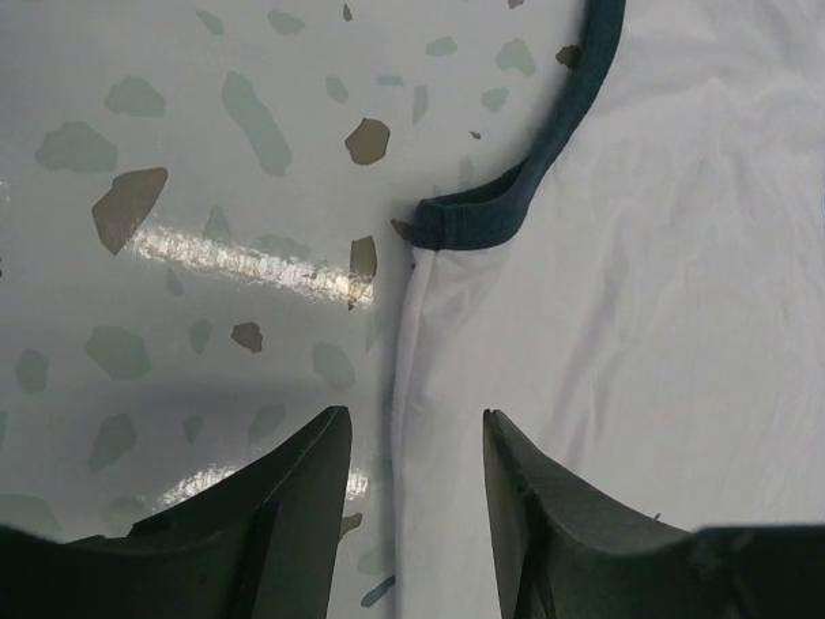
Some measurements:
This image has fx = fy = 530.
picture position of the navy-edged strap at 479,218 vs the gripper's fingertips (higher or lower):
higher
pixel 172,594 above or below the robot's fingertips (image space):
below
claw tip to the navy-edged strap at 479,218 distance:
95 mm
